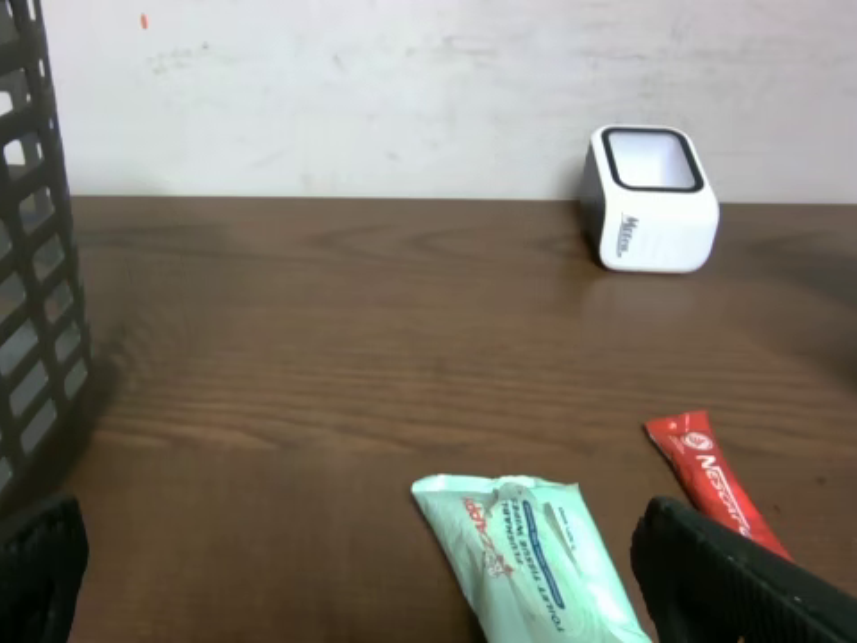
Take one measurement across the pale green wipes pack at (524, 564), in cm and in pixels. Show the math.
True size ~ 6.4 cm
Endpoints: (463, 592), (597, 532)
Size in the image = sqrt((597 - 463)**2 + (592 - 532)**2) = 147 px
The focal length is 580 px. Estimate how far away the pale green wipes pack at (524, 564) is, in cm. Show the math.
Distance from the camera = focal length * true size / size in the image = 580 * 6.4 / 147 = 25.3 cm
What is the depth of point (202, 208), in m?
0.58
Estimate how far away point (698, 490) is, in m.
0.28
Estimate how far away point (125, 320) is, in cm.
41.7
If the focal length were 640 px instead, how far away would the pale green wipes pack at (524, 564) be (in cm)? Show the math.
Distance from the camera = focal length * true size / size in the image = 640 * 6.4 / 147 = 27.9 cm
